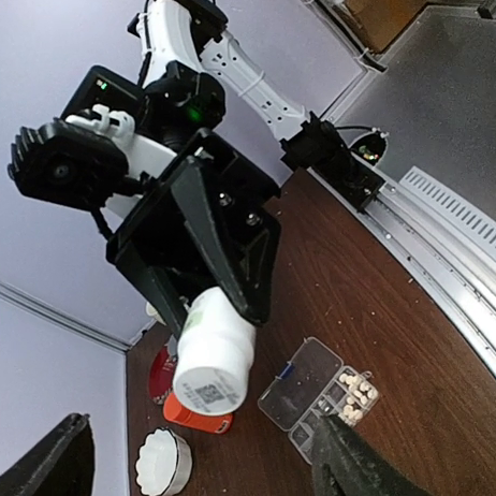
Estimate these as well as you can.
Input: Scanning the image column by column from right to left, which do you reach first, the pills at (356,392) or the held bottle at (215,358)?
Output: The pills.
Input: Which direction should the pills at (356,392) be nudged, right or left, to bring it sideways toward the held bottle at (215,358) in the picture?
Output: Left.
Input: Suppose a leash fixed at the camera lets a toy go as far as the pills at (356,392) at most. Could the toy get to the held bottle at (215,358)?
Output: Yes.
